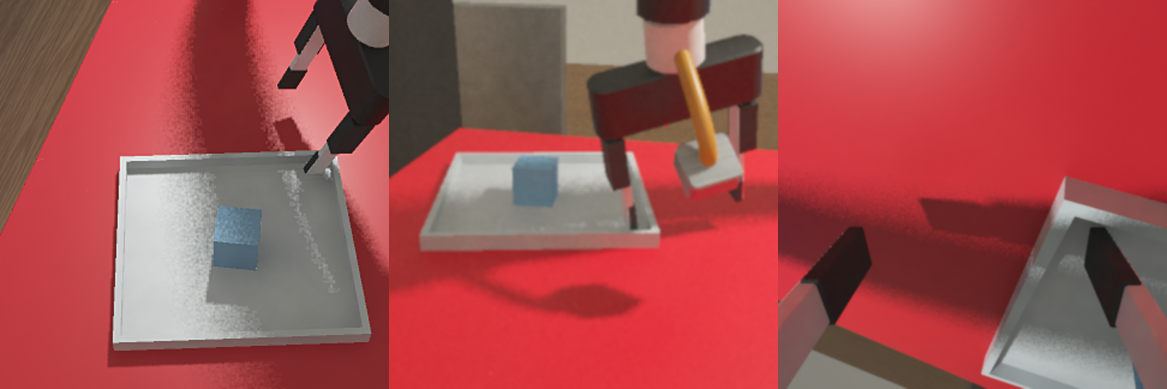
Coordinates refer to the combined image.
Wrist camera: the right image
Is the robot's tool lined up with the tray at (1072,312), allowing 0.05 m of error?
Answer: nope
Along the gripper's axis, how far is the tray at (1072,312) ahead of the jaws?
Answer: 25 mm
